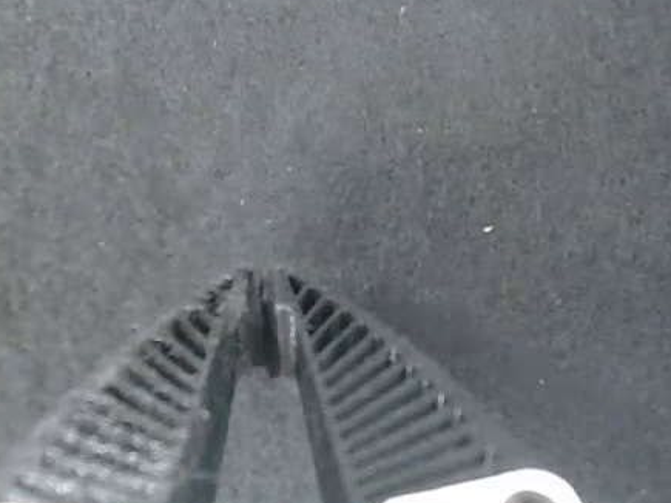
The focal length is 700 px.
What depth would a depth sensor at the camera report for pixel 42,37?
5.6 inches.
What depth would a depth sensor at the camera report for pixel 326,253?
5.7 inches.
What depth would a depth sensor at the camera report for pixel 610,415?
5.7 inches.
